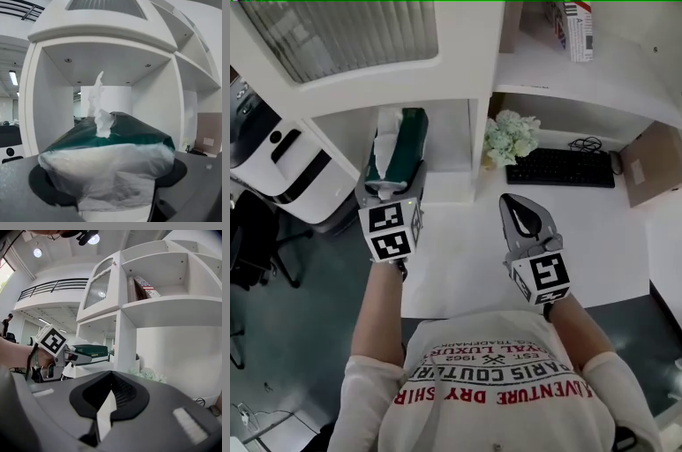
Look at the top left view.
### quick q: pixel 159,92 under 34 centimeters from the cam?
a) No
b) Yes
b) Yes

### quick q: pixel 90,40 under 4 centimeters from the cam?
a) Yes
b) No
b) No

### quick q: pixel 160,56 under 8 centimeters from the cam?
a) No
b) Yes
a) No

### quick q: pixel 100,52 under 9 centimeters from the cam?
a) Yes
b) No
b) No

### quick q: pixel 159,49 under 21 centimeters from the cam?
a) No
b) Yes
b) Yes

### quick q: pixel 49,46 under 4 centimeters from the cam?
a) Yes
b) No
b) No

